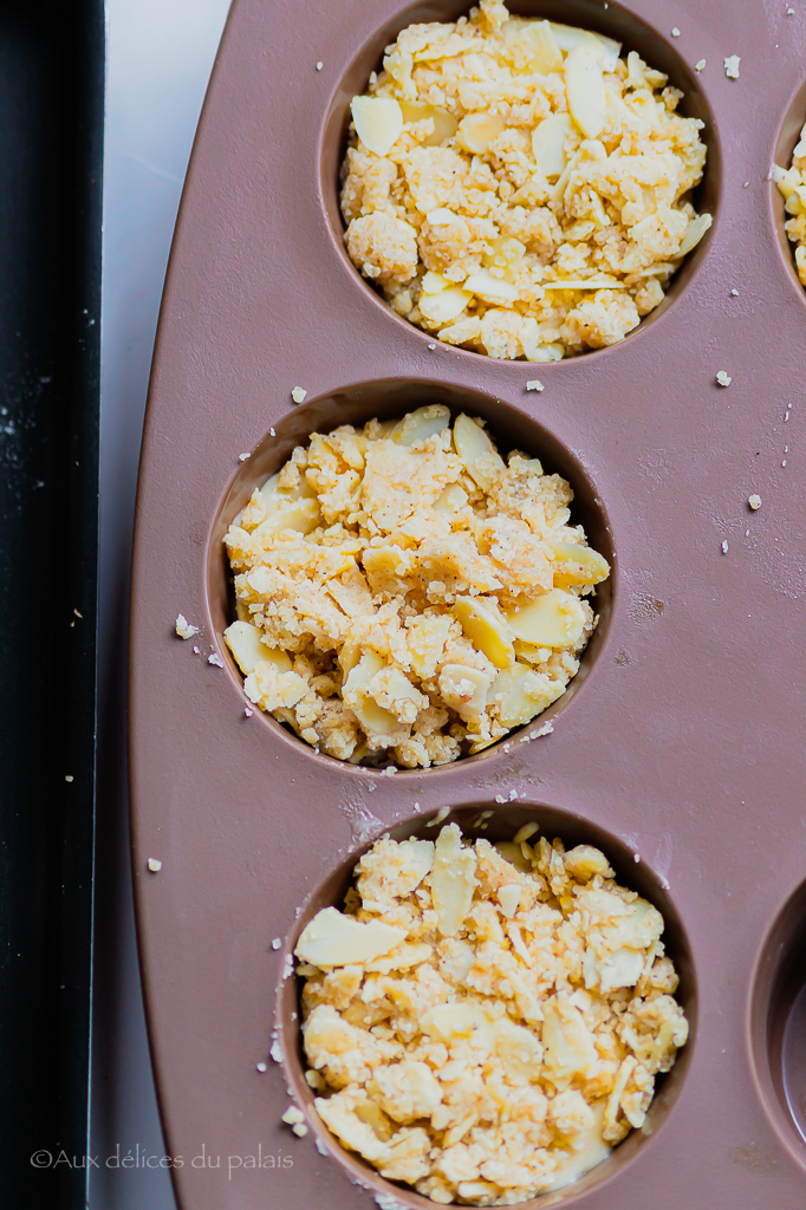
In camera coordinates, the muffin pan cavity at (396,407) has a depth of 26.0 cm.
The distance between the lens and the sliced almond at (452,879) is 24.3 cm.
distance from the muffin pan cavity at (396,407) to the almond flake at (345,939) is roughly 9.6 cm
